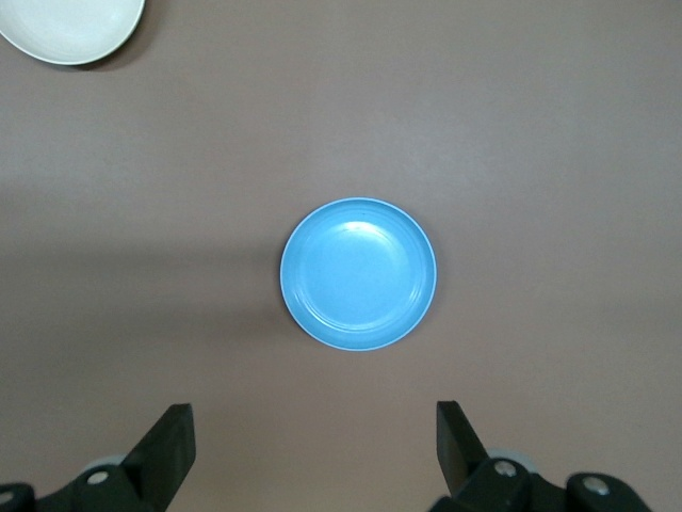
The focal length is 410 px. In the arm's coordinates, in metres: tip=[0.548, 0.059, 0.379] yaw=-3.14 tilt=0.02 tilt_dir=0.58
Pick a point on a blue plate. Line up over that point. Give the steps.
Blue plate: pixel (358, 260)
Where the gripper would land: (337, 266)
Offset right in the image ≈ 0.027 m
Offset up in the image ≈ 0.008 m
Image right, in the arm's axes = (cos(yaw), sin(yaw)) = (cos(-3.14), sin(-3.14)) = (-1.000, -0.002)
Image up, in the arm's axes = (-sin(yaw), cos(yaw)) = (0.002, -1.000)
Move = offset right × image right + offset up × image up = 0.027 × (-1.000, -0.002) + 0.008 × (0.002, -1.000) = (-0.027, -0.008) m
Target = tip + move = (0.548, 0.059) + (-0.027, -0.008) = (0.521, 0.051) m
Length of the move = √((-0.027)² + (-0.008)²) = 0.028 m
Lined up to begin with (within 0.02 m)? 0.028 ≥ 0.02, so no
